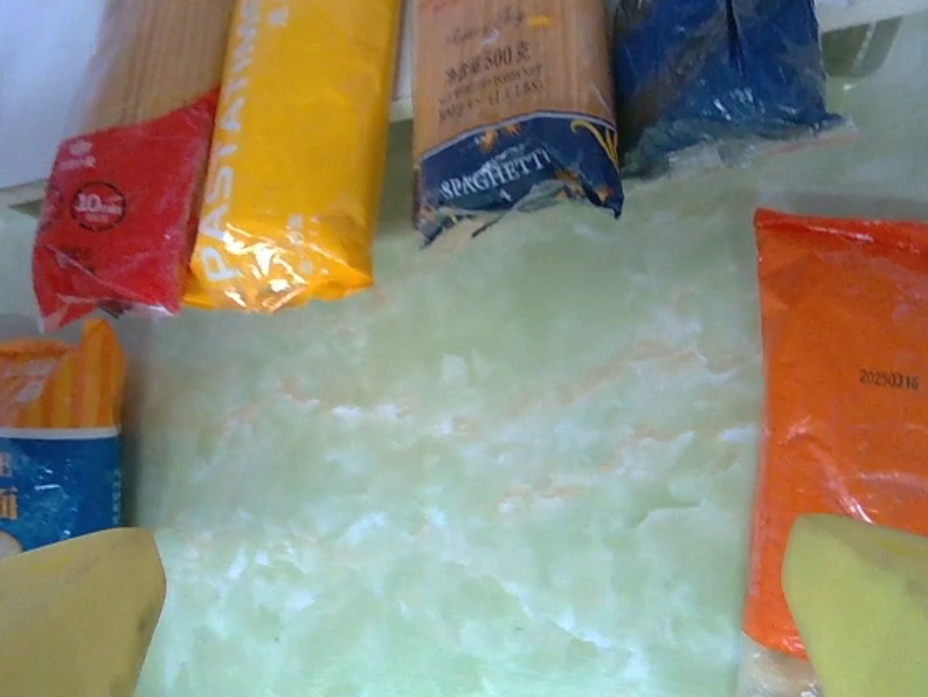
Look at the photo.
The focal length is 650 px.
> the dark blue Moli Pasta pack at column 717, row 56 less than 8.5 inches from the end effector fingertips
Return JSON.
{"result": true}
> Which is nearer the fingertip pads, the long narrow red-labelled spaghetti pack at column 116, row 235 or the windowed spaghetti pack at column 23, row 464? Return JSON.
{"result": "long narrow red-labelled spaghetti pack"}
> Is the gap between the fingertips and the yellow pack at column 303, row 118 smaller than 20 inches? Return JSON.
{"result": true}
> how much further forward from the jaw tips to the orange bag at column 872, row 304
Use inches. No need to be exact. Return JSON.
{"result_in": 5}
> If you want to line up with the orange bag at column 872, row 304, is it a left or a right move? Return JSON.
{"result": "right"}
